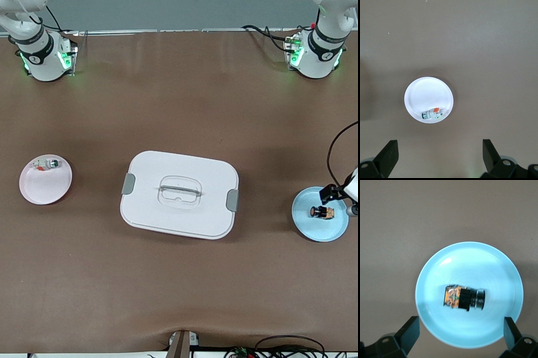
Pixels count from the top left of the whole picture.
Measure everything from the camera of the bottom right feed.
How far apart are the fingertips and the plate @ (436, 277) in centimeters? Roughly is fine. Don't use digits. Eleven centimetres.
